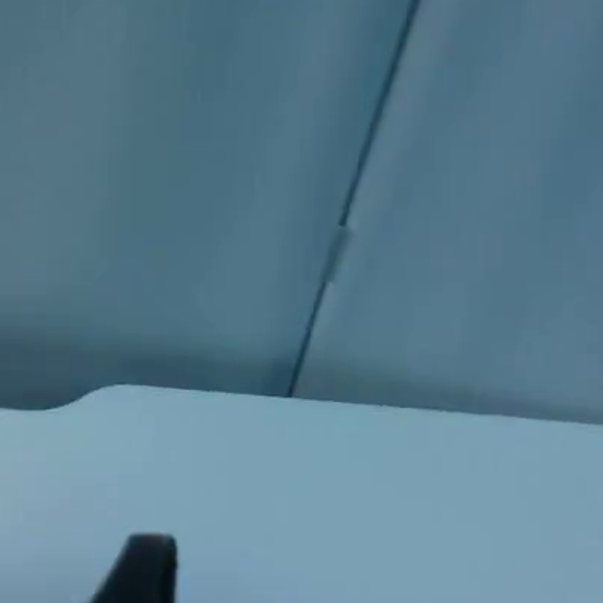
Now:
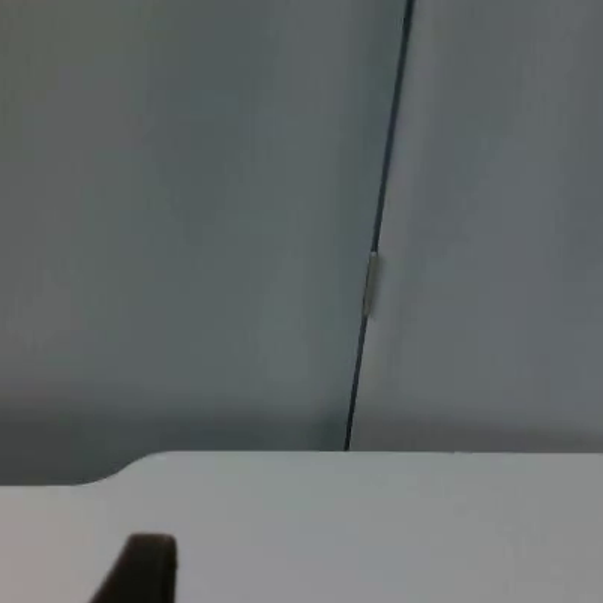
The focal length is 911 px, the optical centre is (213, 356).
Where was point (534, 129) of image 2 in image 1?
[508, 130]
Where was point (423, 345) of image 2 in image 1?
[376, 311]
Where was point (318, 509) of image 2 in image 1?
[261, 456]
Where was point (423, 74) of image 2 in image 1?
[411, 67]
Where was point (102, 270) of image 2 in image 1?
[78, 213]
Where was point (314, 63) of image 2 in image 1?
[308, 45]
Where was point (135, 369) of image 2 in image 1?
[100, 306]
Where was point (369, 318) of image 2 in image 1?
[329, 283]
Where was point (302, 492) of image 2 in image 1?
[247, 438]
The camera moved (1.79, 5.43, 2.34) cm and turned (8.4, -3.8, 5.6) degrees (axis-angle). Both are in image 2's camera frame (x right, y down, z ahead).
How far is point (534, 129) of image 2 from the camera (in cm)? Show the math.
In image 1: (508, 130)
Lens distortion: small
Corrected for the turn = (508, 130) rotated by (-8.4, 3.8, -5.6) degrees = (550, 234)
Shift in y = 234 - 129 = 105 px
Pixels from centre = 234 - 356 = -122 px
Depth = (focal length · move down - pixels from centre · move ahead) / shift = (911 · 5.43 - (-122) · 2.34) / 105 = (4946.73 - (-285.48)) / 105 = 5232.21 / 105 = 49.8 cm
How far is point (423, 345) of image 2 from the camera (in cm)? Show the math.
In image 1: (376, 311)
Lens distortion: small
Corrected for the turn = (376, 311) rotated by (-8.4, 3.8, -5.6) degrees = (441, 426)
Shift in y = 426 - 345 = 81 px
Pixels from centre = 426 - 356 = 70 px
Depth = (focal length · move down - pixels from centre · move ahead) / shift = (911 · 5.43 - 70 · 2.34) / 81 = (4946.73 - 163.8) / 81 = 4782.93 / 81 = 59.0 cm
